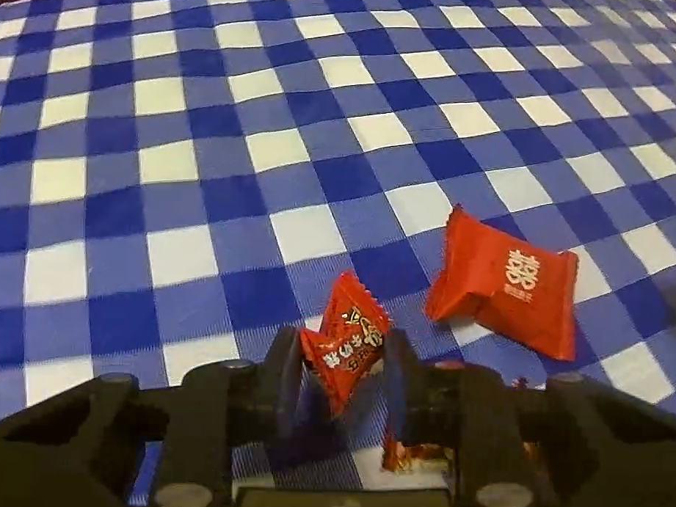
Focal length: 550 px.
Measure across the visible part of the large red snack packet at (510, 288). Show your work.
True size: about 3.6 cm
Opposite edges: (497, 331), (525, 242)
Size in pixels = sqrt((525 - 497)^2 + (331 - 242)^2) = 93 px
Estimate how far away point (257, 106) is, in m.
0.287
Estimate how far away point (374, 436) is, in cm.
17.5
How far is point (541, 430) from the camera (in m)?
0.088
